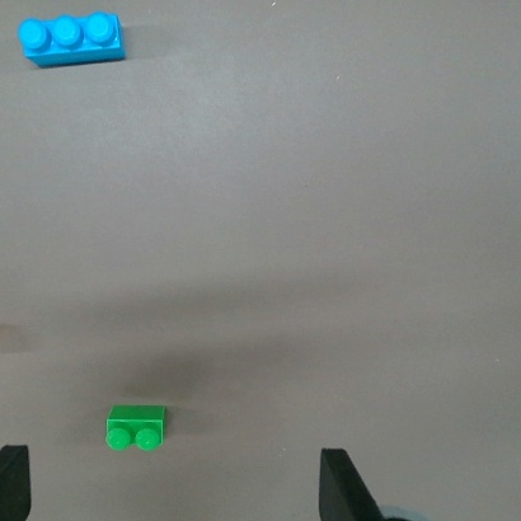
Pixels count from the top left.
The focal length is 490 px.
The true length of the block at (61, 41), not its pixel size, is 4 inches.
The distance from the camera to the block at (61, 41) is 18 inches.
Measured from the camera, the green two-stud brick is 21 inches away.
